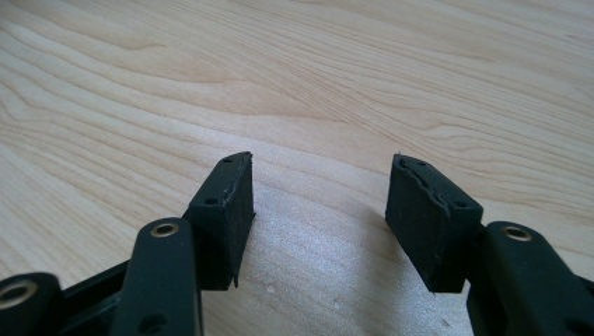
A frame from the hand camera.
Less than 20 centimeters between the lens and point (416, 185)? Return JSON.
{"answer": true}
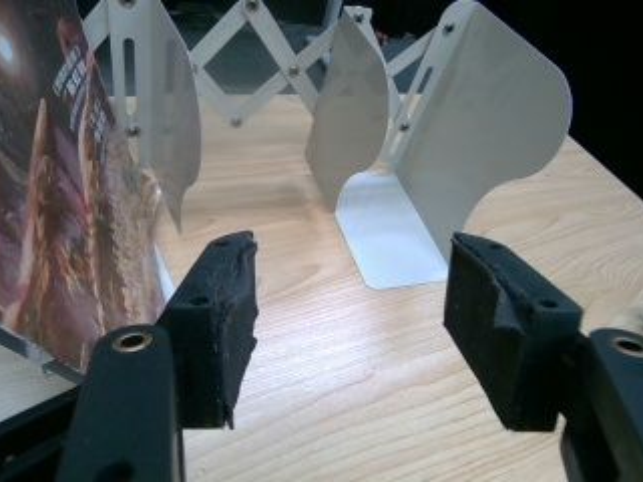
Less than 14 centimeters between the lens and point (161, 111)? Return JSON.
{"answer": false}
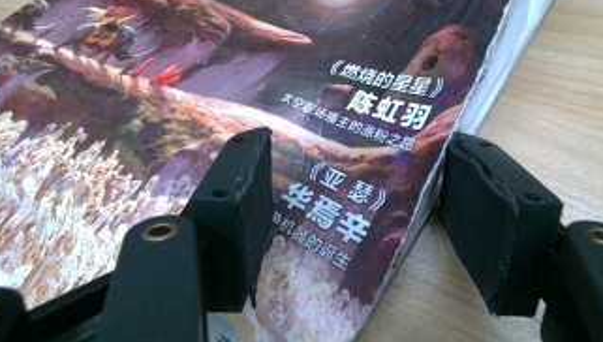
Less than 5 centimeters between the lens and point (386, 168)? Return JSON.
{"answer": false}
